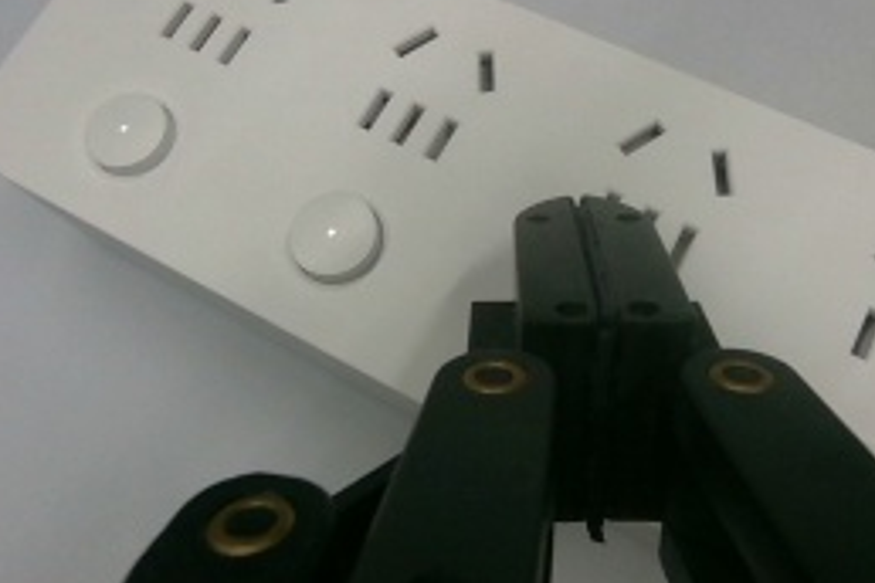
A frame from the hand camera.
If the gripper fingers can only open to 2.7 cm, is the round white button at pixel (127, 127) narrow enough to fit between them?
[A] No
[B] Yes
B
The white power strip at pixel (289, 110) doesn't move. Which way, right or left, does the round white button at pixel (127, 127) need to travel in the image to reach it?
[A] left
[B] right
B
